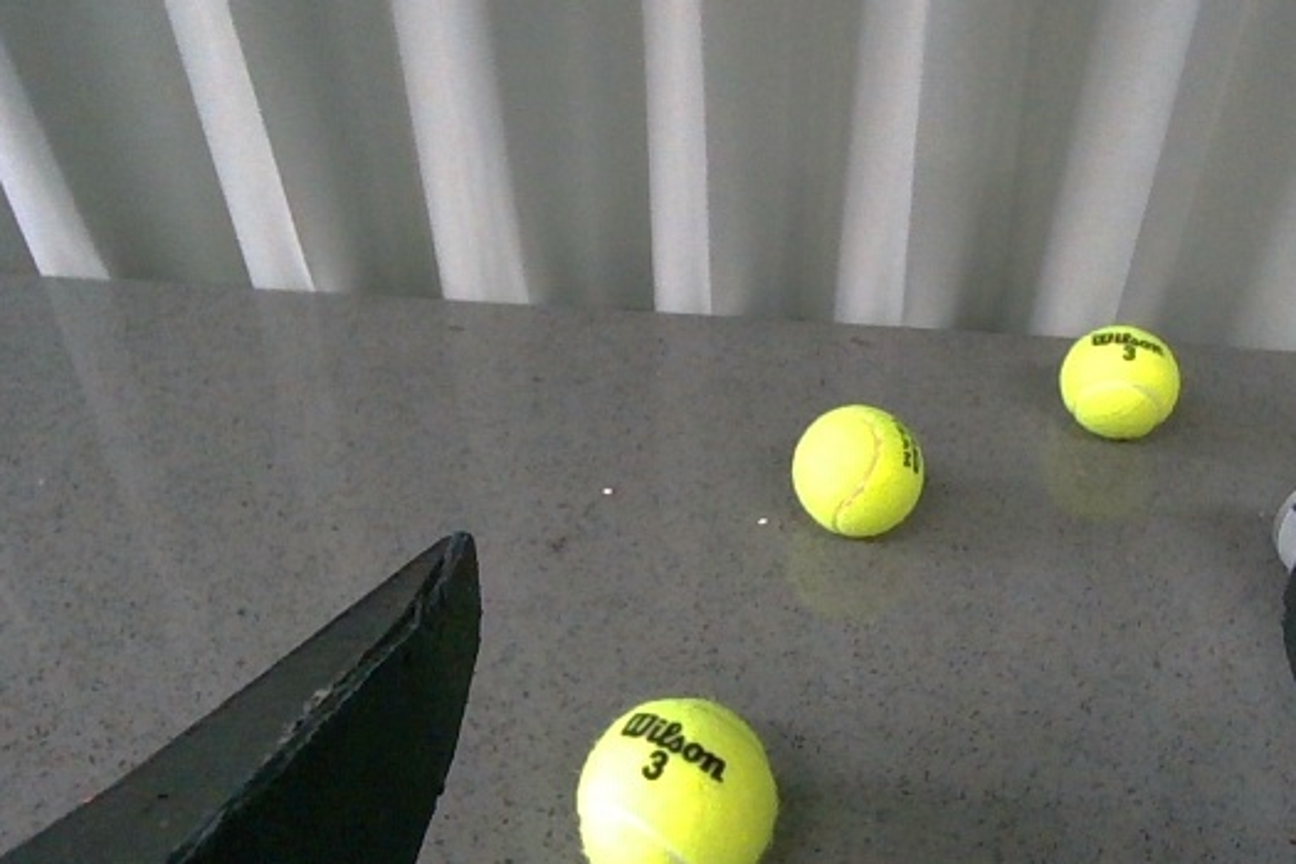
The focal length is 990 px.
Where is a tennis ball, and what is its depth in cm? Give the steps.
Pixel: (677, 801)
Edge pixels: (578, 804), (776, 804)
Apparent size = 776 - 578 = 198 px
Actual size ~ 6.5 cm
Distance from the camera = focal length * actual size / apparent size = 990 * 6.5 / 198 = 32.5 cm
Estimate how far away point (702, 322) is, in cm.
70.3
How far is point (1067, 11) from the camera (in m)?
0.601
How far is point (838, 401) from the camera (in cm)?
62.5
